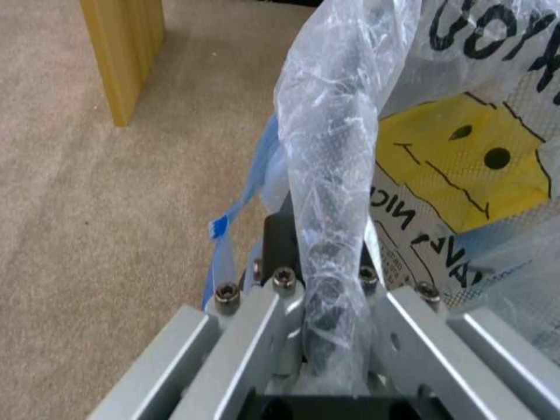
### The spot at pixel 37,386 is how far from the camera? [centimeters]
Its depth is about 35.5 cm.

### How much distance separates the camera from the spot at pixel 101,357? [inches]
Roughly 15.0 in.

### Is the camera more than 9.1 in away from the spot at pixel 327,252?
no

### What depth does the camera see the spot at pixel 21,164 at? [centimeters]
Roughly 53.9 cm.

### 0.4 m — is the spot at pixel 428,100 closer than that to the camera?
yes

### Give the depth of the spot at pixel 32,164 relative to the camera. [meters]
0.542 m.

